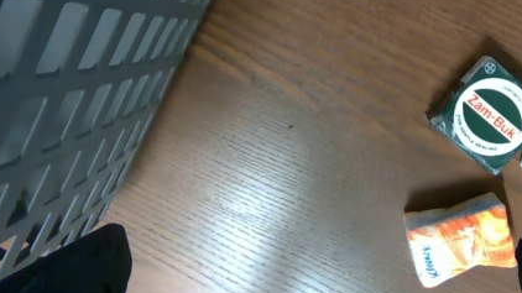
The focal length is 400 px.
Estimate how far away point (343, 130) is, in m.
0.321
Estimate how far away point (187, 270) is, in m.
0.343
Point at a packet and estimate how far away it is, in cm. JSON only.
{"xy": [458, 235], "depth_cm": 28.8}
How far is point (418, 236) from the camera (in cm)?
29.4
